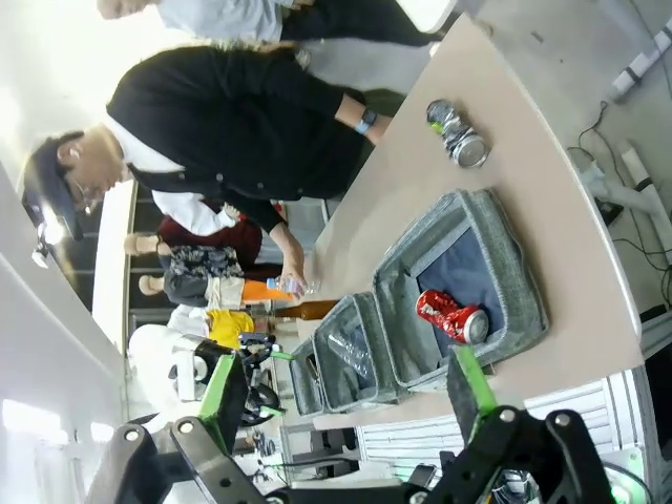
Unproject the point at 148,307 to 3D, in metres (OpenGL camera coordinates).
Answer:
(-3.156, -0.794, -5.821)

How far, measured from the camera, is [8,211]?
6.294 ft

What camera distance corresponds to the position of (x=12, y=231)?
198.2 centimetres

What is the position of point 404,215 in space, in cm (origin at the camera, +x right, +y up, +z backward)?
(13.7, 8.9, -75.2)

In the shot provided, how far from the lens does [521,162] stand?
466 millimetres

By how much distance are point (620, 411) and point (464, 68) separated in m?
0.600

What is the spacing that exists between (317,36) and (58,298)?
3.200 m

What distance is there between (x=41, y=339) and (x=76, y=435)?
1081mm

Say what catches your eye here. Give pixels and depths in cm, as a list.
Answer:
- basket [525,284]: 42.9 cm
- red can [452,315]: 55.2 cm
- dark can [457,132]: 52.7 cm

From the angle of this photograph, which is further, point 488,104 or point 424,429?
point 424,429

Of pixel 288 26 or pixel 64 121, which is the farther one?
pixel 64 121

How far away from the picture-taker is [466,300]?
570mm

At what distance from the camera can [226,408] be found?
0.116m

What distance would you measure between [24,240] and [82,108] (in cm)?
213.2

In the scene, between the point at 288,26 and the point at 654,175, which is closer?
the point at 654,175

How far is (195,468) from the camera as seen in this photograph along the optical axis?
0.080 meters

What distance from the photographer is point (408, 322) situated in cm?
68.8

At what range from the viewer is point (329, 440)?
2576 millimetres
